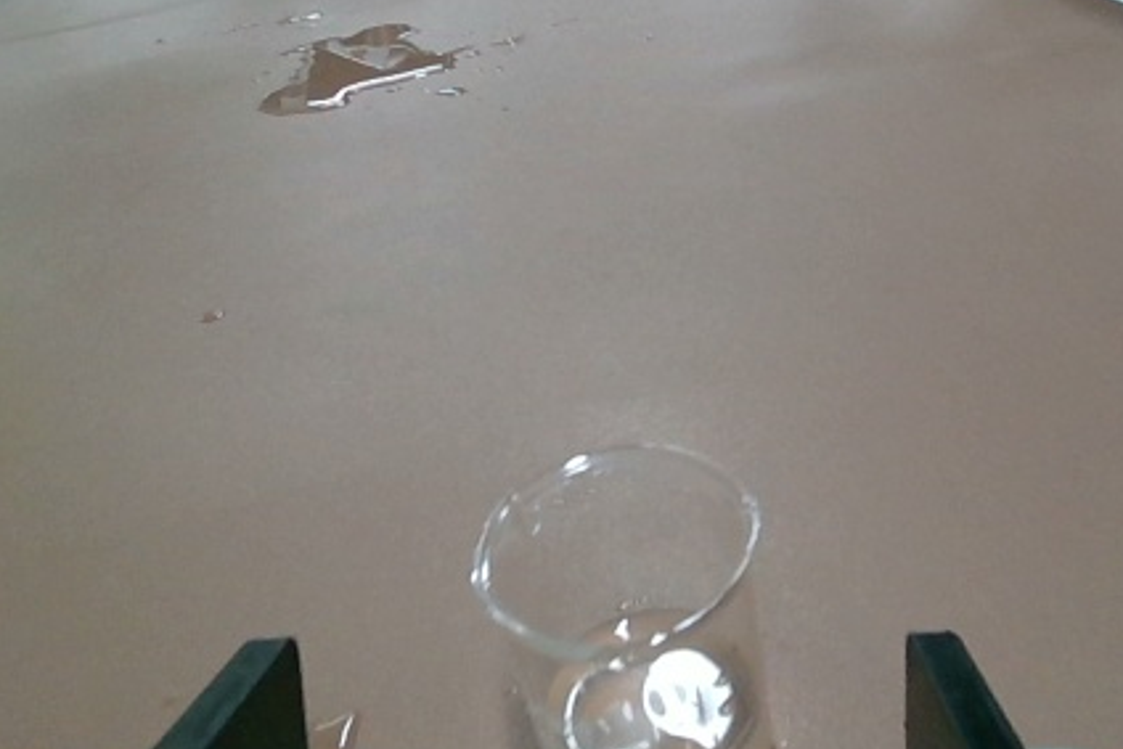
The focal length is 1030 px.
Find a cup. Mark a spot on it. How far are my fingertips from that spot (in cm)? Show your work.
Where the fingertips would meet: at (609, 647), depth ~ 16.4 cm
Cup: at (613, 562), depth ~ 25.2 cm
Forward = object depth - fingertip depth = 25.2 - 16.4 = 8.8 cm
Right of the fingertips ~ -0.5 cm
Down from the fingertips ~ 1.1 cm
Distance = sqrt(forward**2 + right**2 + down**2) = sqrt(8.8**2 + (-0.5)**2 + 1.1**2) = 8.9 cm
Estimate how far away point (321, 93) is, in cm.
60.9
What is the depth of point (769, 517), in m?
0.26
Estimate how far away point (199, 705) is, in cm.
12.6
